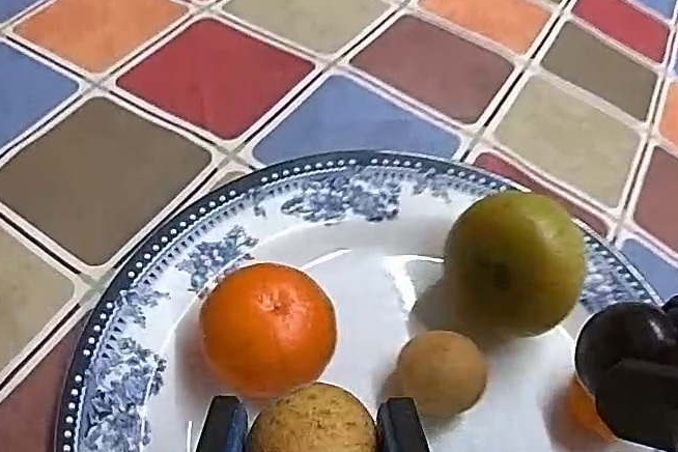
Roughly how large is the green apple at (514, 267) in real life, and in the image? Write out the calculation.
Actual size ≈ 5.0 cm
Edge pixels: (505, 342), (524, 191)
Apparent size = √((524 − 505)² + (342 − 191)²) = 152 px
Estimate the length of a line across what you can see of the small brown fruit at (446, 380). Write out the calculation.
Actual size ≈ 2.9 cm
Edge pixels: (400, 352), (479, 400)
Apparent size = √((479 − 400)² + (400 − 352)²) = 92 px
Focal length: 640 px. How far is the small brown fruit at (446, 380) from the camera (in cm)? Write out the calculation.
Distance = focal length × actual size / apparent size = 640 × 2.9 / 92 = 20.2 cm
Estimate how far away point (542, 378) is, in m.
0.21
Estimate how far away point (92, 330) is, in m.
0.19
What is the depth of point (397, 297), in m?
0.22
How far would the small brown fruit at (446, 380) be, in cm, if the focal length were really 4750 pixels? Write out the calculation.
Distance = focal length × actual size / apparent size = 4750 × 2.9 / 92 = 149.7 cm
